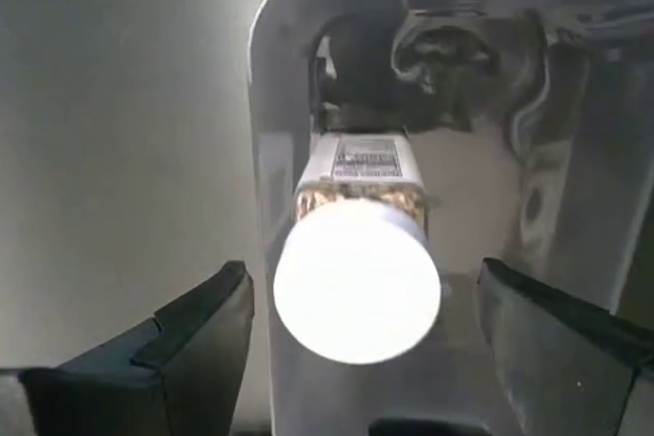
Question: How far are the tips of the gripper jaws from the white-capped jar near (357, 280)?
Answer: Approx. 0.3 in.

